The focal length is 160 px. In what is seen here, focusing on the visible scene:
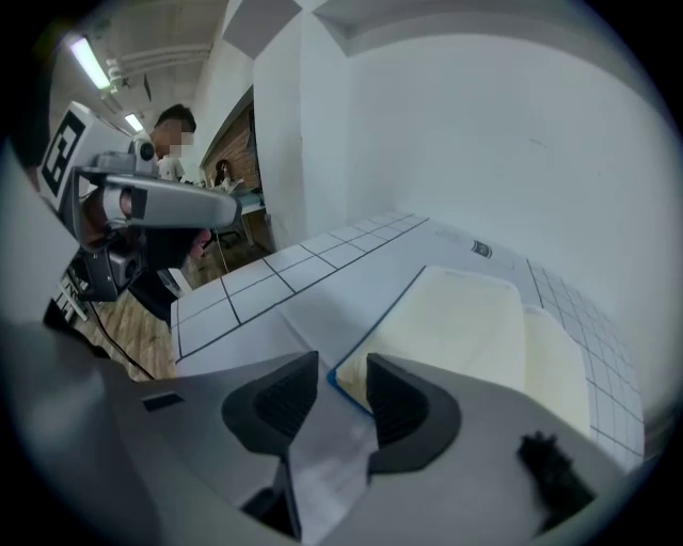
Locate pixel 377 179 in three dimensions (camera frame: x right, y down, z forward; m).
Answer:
(0.115, -0.312, 0.485)

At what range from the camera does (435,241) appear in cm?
31.3

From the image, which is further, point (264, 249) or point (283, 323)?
point (264, 249)

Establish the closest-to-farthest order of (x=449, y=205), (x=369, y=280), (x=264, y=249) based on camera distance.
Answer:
(x=369, y=280) < (x=449, y=205) < (x=264, y=249)

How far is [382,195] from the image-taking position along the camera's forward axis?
50.3 centimetres

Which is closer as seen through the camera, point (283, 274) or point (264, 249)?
point (283, 274)

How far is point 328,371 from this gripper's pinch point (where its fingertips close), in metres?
0.03

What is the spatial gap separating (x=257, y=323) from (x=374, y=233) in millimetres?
274

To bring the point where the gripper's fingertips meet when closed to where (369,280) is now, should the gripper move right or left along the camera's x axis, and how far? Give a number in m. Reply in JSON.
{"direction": "right", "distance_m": 0.042}

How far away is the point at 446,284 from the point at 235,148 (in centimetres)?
179.3

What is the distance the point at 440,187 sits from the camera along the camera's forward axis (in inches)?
14.54

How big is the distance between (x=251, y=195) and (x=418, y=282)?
92.6 cm

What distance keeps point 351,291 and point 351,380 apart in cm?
10.1

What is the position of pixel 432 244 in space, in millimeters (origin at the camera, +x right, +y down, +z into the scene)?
(182, -58, 299)

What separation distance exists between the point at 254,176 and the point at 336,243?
3.885 feet

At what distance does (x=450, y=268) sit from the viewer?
0.773 ft

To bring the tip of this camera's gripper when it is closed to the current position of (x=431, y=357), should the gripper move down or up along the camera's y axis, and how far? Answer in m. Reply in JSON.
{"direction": "down", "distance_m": 0.022}

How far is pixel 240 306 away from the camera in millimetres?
166

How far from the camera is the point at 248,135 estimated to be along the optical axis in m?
0.84

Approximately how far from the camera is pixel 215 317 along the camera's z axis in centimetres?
15.0

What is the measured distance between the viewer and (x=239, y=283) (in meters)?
0.20

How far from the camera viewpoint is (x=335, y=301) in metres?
0.18

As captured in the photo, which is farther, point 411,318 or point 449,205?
point 449,205

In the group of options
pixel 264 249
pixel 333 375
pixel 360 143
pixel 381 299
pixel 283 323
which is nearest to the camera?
pixel 333 375

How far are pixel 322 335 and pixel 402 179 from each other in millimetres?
489

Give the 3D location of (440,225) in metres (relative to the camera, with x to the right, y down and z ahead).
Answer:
(0.266, -0.131, 0.392)

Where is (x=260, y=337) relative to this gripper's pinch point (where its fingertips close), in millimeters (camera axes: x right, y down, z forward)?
(-71, 8, 31)
